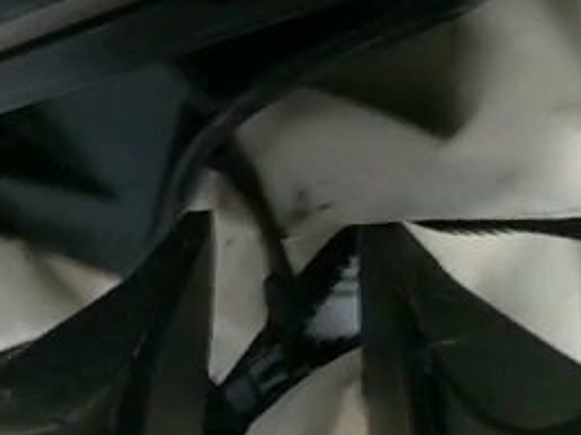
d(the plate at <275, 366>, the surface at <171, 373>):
Can't see any plate.
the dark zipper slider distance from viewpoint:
17.2 centimeters.
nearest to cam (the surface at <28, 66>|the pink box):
Can't see any pink box.
